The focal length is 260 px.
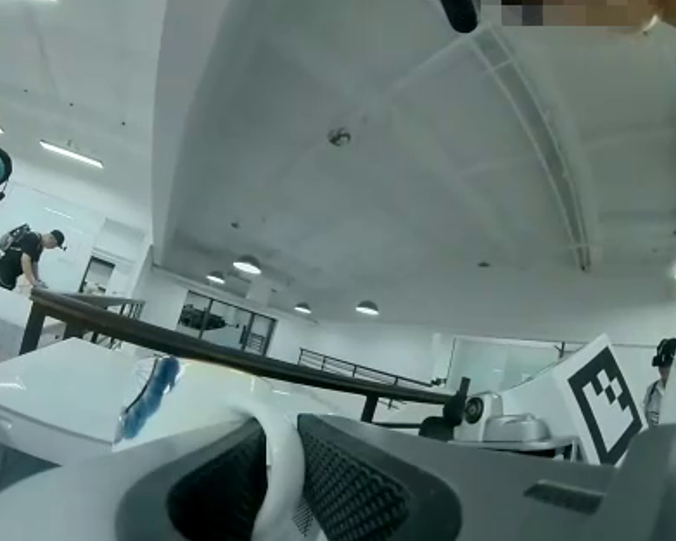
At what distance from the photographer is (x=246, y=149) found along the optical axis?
10.387 ft

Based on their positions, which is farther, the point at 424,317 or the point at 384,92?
the point at 424,317

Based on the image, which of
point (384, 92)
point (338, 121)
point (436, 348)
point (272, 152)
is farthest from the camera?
point (436, 348)

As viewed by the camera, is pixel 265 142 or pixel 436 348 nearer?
pixel 265 142

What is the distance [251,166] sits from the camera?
136.33 inches

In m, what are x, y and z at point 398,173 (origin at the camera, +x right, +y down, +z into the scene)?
(0.799, -1.238, 3.363)

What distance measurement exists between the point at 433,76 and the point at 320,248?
11.848 ft

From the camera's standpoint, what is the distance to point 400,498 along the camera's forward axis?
0.055 m

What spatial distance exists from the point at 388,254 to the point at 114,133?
527.5 centimetres

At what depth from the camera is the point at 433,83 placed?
2.191m

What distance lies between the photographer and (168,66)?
2.988 feet

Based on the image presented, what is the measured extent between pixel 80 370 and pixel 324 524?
28.5cm

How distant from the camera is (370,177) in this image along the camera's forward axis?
11.465 feet

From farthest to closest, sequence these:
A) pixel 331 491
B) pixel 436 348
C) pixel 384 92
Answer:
pixel 436 348 > pixel 384 92 > pixel 331 491

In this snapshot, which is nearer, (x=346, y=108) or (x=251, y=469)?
(x=251, y=469)

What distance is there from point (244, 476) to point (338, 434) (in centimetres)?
3.7

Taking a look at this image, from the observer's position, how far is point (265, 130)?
2905mm

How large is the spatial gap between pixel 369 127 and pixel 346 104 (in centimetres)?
36.4

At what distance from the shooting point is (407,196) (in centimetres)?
372.5

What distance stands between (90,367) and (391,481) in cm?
33.5

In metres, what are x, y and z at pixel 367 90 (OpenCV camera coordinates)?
(0.353, -1.743, 2.360)

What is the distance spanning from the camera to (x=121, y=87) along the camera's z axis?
88.48 inches

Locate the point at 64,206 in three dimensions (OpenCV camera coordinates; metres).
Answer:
(-4.474, -1.246, 2.856)
